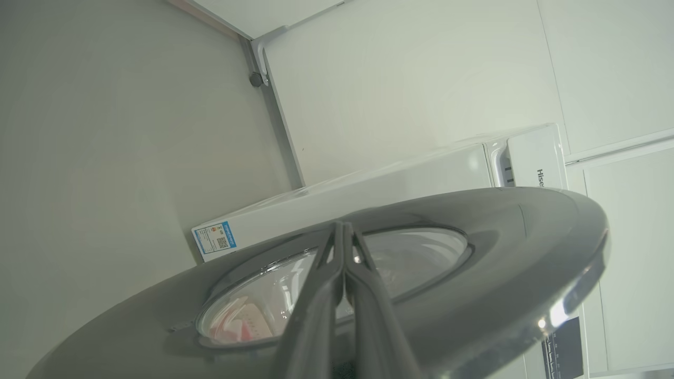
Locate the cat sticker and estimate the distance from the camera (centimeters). no cat sticker in view
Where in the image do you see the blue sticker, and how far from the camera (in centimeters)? 215,238, 56.1 cm
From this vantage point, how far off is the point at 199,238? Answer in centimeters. 57.7 cm
